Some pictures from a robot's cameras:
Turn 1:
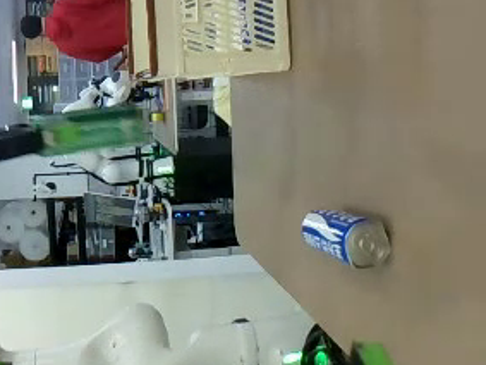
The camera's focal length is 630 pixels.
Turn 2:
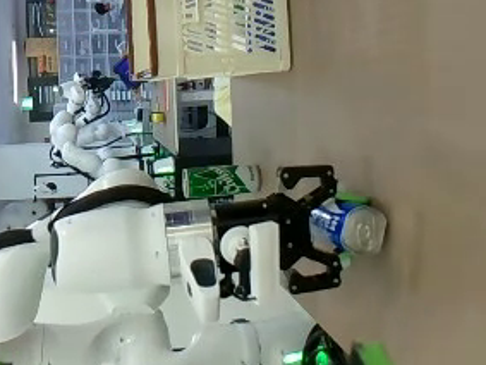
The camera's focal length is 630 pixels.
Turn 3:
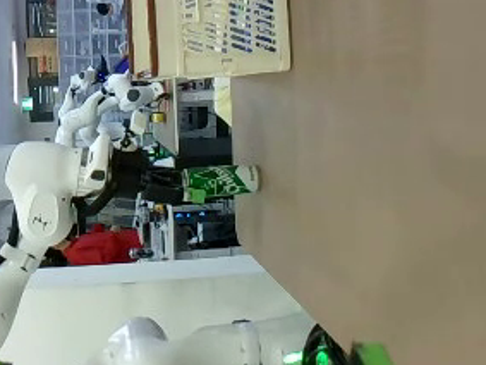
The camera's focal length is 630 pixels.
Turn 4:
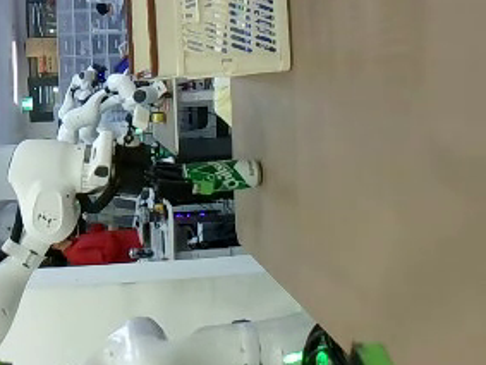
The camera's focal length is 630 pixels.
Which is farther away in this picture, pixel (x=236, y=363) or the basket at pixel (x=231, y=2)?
Pixel (x=236, y=363)

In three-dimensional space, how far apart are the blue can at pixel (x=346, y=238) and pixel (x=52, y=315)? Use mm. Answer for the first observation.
Roughly 1082 mm

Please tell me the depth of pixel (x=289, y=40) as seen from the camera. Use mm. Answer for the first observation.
Roughly 868 mm

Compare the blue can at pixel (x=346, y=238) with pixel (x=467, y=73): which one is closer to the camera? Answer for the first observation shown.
Pixel (x=467, y=73)

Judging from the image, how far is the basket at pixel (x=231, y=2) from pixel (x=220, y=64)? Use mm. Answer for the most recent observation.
Roughly 84 mm

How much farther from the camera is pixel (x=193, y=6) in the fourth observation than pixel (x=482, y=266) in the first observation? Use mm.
317 mm

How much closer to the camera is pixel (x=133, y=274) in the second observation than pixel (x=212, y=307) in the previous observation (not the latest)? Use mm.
910 mm

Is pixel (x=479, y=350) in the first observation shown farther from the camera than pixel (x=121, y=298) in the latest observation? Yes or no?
No

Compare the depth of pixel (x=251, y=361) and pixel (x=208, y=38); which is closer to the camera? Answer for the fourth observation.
Pixel (x=208, y=38)

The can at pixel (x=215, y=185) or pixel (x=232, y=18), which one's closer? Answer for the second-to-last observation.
Pixel (x=232, y=18)

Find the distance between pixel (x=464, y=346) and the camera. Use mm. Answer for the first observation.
Roughly 516 mm

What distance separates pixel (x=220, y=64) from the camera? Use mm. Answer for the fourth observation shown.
Roughly 826 mm

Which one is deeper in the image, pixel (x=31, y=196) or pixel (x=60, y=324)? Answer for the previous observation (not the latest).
Pixel (x=60, y=324)

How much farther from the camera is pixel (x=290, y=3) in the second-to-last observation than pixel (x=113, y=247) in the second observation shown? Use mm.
221 mm

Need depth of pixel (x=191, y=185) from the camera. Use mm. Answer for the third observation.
Roughly 1028 mm

